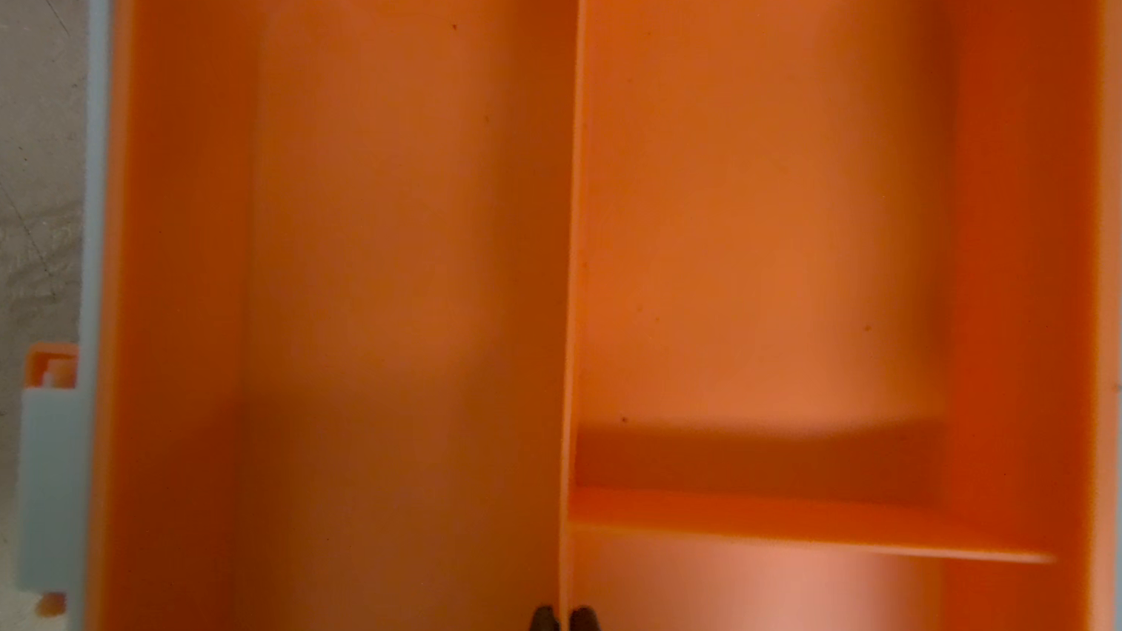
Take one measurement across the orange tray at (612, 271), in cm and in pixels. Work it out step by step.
True span ≈ 17.1 cm
Edges: (98, 362), (1116, 362)
Span in pixels = 1116 - 98 = 1018 px
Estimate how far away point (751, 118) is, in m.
0.104
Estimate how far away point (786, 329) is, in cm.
10.4
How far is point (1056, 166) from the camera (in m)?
0.084
